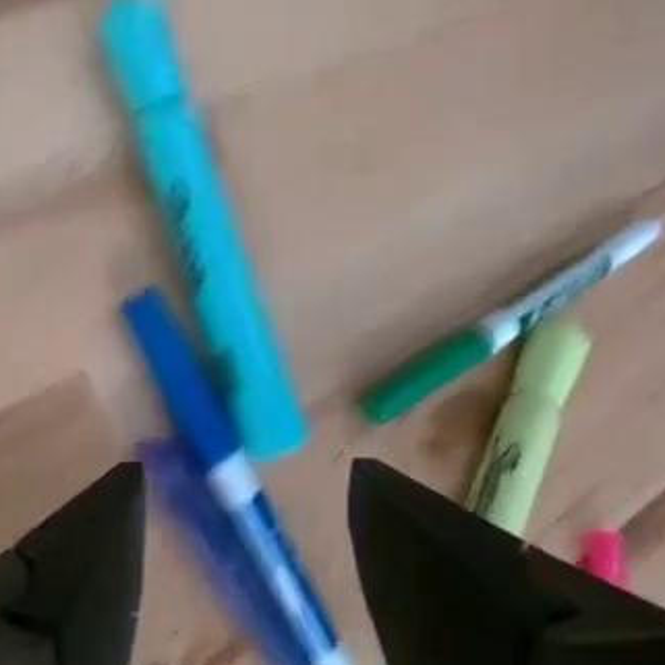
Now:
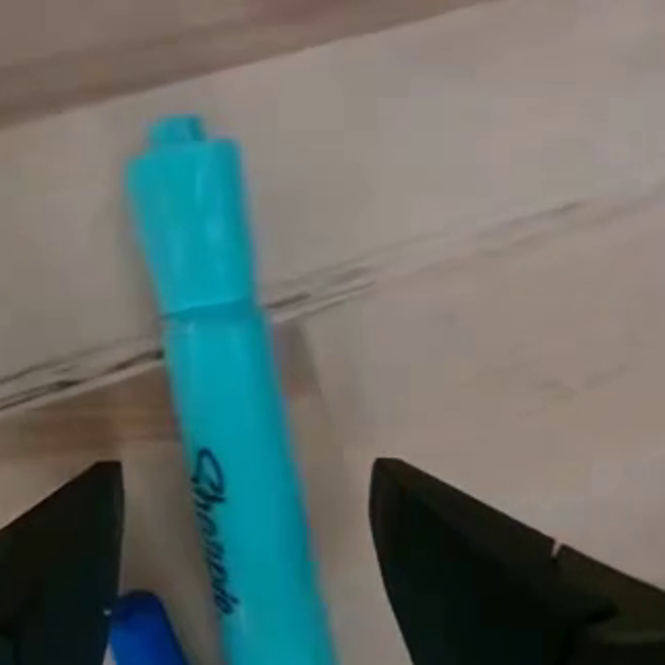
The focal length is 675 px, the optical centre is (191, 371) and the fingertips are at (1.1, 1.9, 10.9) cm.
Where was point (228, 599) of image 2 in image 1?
[200, 277]
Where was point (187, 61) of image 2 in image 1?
out of view
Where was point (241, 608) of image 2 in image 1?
[209, 278]
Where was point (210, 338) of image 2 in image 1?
[165, 121]
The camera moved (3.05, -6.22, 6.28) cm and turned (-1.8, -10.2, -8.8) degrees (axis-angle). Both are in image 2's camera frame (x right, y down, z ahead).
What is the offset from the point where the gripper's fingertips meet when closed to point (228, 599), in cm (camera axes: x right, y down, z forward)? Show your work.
Same point in image 1: (200, 277)
Lens distortion: small
With the camera's turn undone = (200, 277) rotated by (1.8, 10.2, 8.8) degrees = (338, 265)
Disparity in y = 265 − 599 = -334 px
Pixels from centre = 265 − 371 = -106 px
Depth = (focal length × move down − pixels from centre × move ahead) / disparity = (675 × (-6.22) − (-106) × 6.28) / (-334) = (-4198.5 − (-665.68)) / (-334) = -3532.82 / (-334) = 10.6 cm
Right of the camera = (x − centre x) × depth / focal length = (228 − 191) × 10.6 / 675 = 0.6 cm
Down from the camera = (y − centre y) × depth / focal length = (599 − 371) × 10.6 / 675 = 3.6 cm
From the fingertips = (right, down, depth) − fingertips = (0.6, 3.6, 10.6) − (1.1, 1.9, 10.9) = (-0.5, 1.7, -0.3) cm
Would the fingertips close on that exact spot? maybe
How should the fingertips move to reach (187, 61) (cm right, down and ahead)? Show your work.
Same point in image 1: out of view, so can't triangulate
Estimated depth ≈ 11.7 cm
Right of the camera = (x − centre x) × depth / focal length = (187 − 191) × 11.7 / 675 = -0.1 cm
Down from the camera = (y − centre y) × depth / focal length = (61 − 371) × 11.7 / 675 = -5.4 cm
From the fingertips = (right, down, depth) − fingertips = (-0.1, -5.4, 11.7) − (1.1, 1.9, 10.9) = (-1.2, -7.3, 0.8) cm
Would the fingertips close on that exact spot? no
